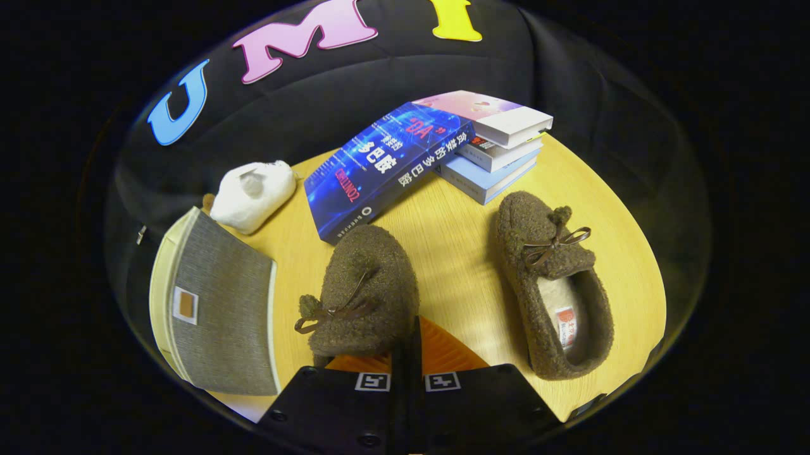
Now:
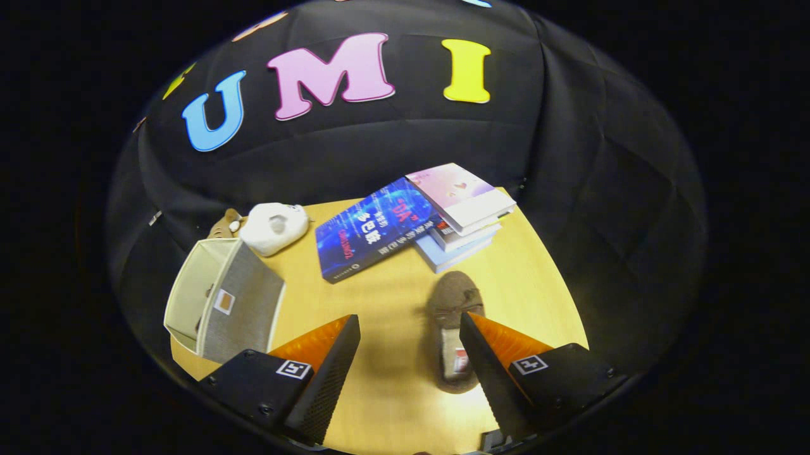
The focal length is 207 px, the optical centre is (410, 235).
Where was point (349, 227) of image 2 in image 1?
[348, 164]
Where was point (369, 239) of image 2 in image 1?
[381, 167]
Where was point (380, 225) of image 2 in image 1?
[393, 148]
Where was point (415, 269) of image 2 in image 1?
[452, 203]
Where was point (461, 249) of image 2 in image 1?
[509, 169]
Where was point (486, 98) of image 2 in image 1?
[478, 38]
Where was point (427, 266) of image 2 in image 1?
[468, 197]
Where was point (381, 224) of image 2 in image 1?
[394, 146]
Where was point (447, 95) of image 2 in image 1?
[436, 33]
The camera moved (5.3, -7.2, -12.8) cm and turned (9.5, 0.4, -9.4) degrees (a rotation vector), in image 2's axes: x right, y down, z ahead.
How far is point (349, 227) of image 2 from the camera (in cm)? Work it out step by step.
Match in image 1: (348, 164)
Lens distortion: too large to triangulate
Depth ≈ 44.1 cm
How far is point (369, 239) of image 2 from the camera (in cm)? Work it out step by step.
Match in image 1: (381, 167)
Lens distortion: too large to triangulate
Depth ≈ 39.9 cm
